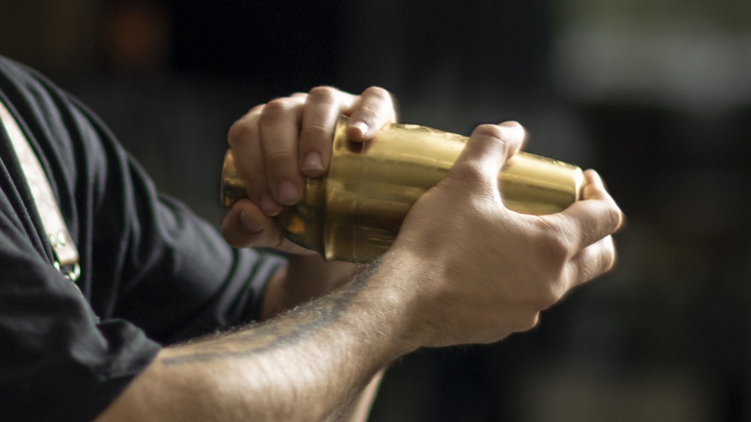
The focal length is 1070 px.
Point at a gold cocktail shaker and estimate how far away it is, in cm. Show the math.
Position in the image: (395, 187)
Edges: (224, 204), (580, 170)
Span in the image = sqrt((580 - 224)^2 + (204 - 170)^2) = 358 px
Real span ≈ 20.5 cm
Depth = focal length * real span / span in the image = 1070 * 20.5 / 358 = 61.3 cm
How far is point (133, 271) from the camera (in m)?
0.760
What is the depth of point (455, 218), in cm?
58.2
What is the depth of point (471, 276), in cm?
58.0
